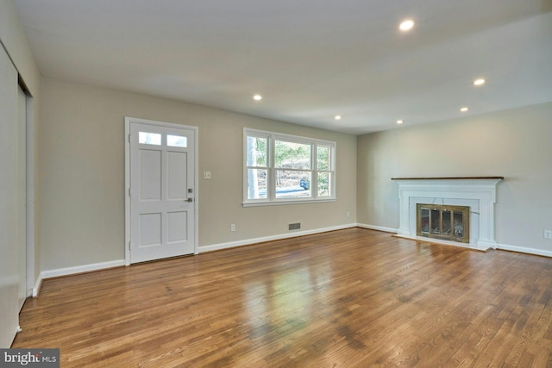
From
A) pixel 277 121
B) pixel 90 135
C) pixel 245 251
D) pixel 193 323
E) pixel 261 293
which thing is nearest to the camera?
pixel 193 323

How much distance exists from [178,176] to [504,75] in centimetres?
458

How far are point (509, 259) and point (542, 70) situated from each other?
2.74m

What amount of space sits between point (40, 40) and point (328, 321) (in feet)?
11.9

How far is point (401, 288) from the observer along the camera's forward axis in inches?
116

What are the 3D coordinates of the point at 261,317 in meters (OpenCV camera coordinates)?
(-0.13, 1.18, 2.31)

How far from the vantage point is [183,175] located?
423 centimetres

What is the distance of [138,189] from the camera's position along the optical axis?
3.82 m

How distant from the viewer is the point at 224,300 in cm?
265

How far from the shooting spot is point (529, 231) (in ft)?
14.5

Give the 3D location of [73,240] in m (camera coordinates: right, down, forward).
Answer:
(-2.60, 0.72, 3.37)

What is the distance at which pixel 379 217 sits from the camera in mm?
6570

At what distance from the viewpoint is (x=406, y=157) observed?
6051 mm

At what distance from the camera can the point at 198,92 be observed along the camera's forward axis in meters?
3.79

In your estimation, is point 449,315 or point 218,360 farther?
point 449,315

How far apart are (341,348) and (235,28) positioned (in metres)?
2.65

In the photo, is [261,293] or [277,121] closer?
[261,293]

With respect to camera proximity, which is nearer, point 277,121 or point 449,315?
point 449,315

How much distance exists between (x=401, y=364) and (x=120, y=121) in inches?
164

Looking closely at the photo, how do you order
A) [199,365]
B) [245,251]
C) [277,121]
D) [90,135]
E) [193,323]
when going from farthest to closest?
[277,121]
[245,251]
[90,135]
[193,323]
[199,365]

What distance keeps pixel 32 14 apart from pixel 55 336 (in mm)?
2515

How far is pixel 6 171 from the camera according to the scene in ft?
5.78

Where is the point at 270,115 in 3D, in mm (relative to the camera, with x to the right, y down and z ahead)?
(-108, -1312, 5055)
